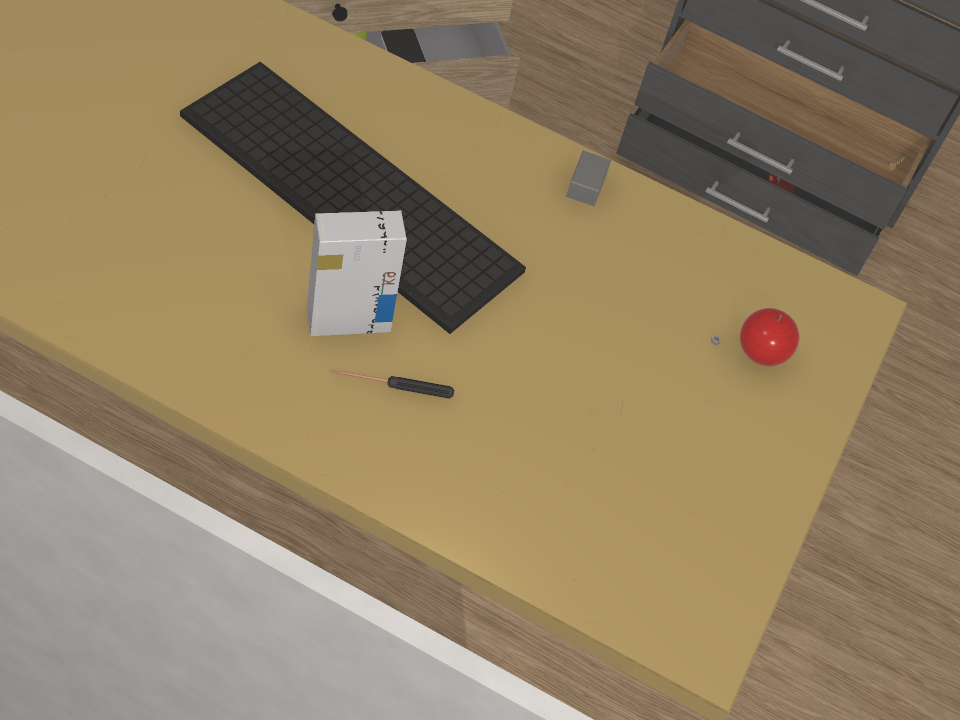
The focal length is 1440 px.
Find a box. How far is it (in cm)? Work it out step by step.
Pixel: (355, 272)
Edges: (310, 269), (399, 277)
Size in pixels = √((399 - 310)² + (277 - 269)²) = 89 px
Physical size ≈ 9.4 cm
Distance from the camera = focal length × physical size / size in pixels = 1440 × 9.4 / 89 = 152.1 cm
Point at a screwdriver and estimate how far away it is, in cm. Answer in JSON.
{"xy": [409, 385], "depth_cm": 153.1}
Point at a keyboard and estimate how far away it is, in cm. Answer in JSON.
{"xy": [353, 181], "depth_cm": 168.0}
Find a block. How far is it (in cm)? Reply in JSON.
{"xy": [588, 178], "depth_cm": 172.3}
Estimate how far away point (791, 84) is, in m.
2.963
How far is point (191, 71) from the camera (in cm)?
176.5
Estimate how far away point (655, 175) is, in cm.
300.0
